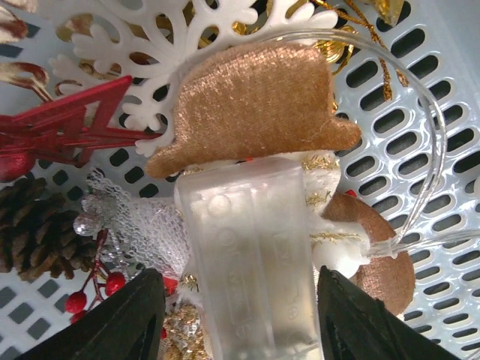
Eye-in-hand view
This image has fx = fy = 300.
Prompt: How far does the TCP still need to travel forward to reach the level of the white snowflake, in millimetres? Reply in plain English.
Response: Approximately 17 mm.

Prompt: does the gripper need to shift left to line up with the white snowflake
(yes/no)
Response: Yes.

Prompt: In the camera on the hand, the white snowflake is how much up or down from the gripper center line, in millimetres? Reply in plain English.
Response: Estimate: 67 mm up.

